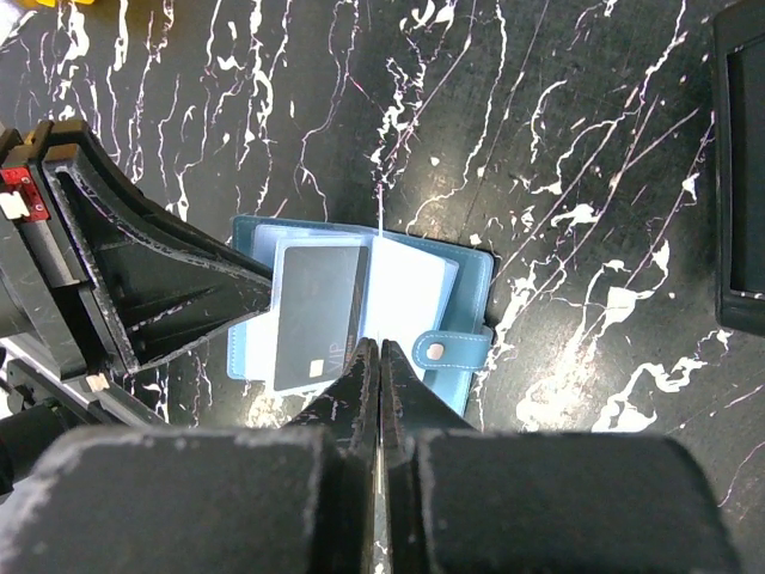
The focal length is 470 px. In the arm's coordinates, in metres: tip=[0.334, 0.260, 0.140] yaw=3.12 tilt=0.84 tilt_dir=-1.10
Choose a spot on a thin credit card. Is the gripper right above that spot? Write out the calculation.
Thin credit card: pixel (325, 292)
Going straight down, the gripper lands at: (489, 295)
Offset right in the picture ~ -0.088 m
Offset up in the picture ~ 0.000 m
Picture right, in the arm's axes = (cos(yaw), sin(yaw)) = (cos(3.12), sin(3.12)) = (-1.000, 0.022)
Picture up, in the arm's axes = (-sin(yaw), cos(yaw)) = (-0.022, -1.000)
Move = offset right * picture right + offset up * picture up = -0.088 * (-1.000, 0.022) + 0.000 * (-0.022, -1.000) = (0.088, -0.002) m
New position = tip + move = (0.334, 0.260) + (0.088, -0.002) = (0.422, 0.258) m
Distance to move = sqrt(0.088**2 + (-0.002)**2) = 0.088 m
Lined up (within 0.02 m)? 0.088 >= 0.02, so no
